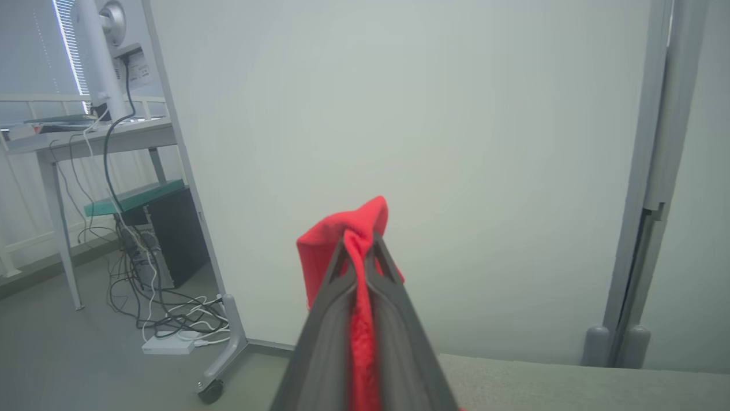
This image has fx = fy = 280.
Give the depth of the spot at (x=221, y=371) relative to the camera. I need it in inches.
roughly 31.9 in
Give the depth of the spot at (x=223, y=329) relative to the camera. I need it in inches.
roughly 41.5 in
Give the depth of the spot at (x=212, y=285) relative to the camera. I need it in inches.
roughly 56.5 in
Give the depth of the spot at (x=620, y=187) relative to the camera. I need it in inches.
roughly 19.0 in
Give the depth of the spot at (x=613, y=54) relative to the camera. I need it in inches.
roughly 17.2 in
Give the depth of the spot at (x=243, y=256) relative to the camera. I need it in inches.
roughly 31.2 in
